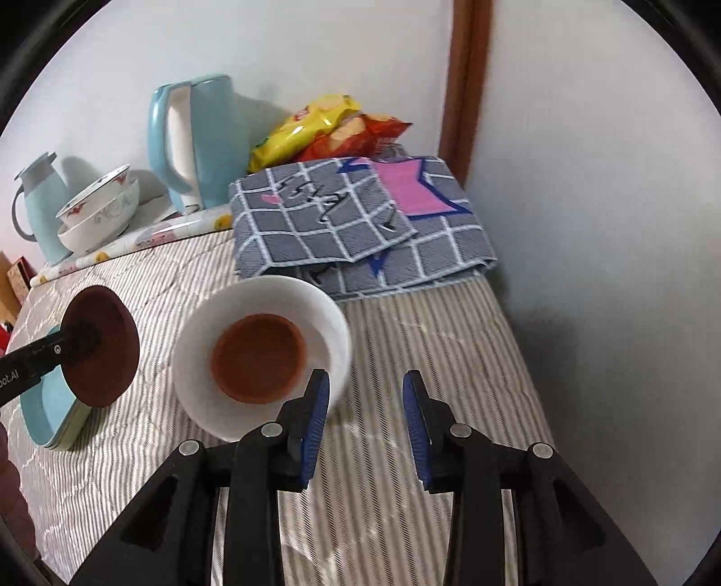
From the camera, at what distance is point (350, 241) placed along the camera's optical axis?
0.266 metres

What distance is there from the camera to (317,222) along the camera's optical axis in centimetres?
27.2

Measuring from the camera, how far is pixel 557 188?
0.262 meters

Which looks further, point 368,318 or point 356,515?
point 368,318

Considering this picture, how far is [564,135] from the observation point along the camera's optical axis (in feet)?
0.716

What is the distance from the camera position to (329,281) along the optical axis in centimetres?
25.9

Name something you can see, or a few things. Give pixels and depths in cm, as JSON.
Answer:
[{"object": "folded checked cloth", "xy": [360, 216], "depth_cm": 28.0}, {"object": "white bowl", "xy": [261, 356], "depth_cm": 18.3}]

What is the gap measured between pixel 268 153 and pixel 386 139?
17.1 cm

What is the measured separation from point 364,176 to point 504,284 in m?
0.294

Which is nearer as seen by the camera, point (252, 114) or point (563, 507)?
point (563, 507)

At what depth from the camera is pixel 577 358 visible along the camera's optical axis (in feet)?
0.879

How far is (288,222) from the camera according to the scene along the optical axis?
0.259 metres

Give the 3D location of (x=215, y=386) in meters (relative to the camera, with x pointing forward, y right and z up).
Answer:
(0.164, -0.103, -0.054)

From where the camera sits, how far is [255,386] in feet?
0.557

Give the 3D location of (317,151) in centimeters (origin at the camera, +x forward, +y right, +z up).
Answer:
(32.4, -6.4, 20.7)

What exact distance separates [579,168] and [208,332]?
40.0cm

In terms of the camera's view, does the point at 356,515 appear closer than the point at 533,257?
Yes

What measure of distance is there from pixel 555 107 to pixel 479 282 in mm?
253
